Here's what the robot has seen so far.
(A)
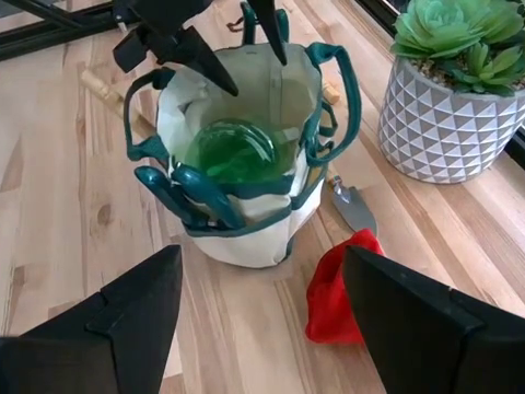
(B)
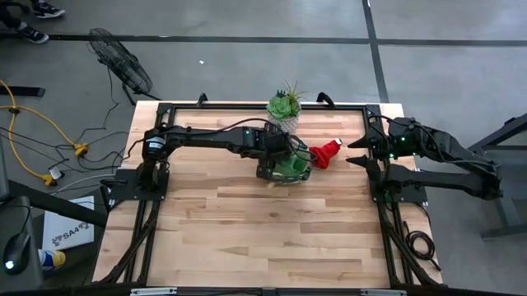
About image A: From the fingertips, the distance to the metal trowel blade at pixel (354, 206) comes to 31 centimetres.
